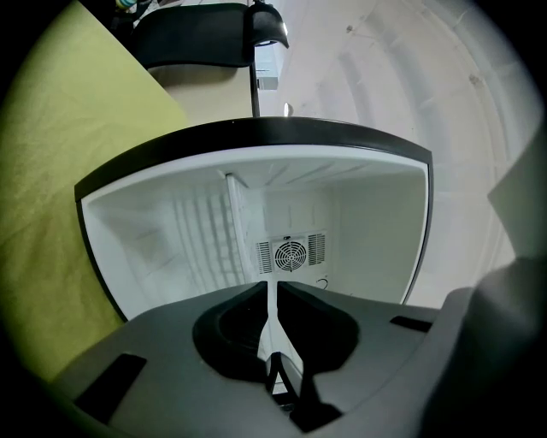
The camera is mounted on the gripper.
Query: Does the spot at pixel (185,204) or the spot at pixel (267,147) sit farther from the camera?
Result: spot at pixel (185,204)
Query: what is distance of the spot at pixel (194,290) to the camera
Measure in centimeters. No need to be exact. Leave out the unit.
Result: 26
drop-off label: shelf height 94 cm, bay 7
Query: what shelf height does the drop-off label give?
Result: the label gives a shelf height of 94 cm.
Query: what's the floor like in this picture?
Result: it's a pale, shiny floor that reflects some light.
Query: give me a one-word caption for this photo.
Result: empty
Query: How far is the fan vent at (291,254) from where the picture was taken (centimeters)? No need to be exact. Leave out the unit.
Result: 31
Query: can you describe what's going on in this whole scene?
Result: a wrist or hand-held camera looks down past a dark gripper into an open, empty white container with a black rim. there's a round fan grille with slotted vents inside it. a yellow-green surface is on the left, and a pale shiny floor is on the right.
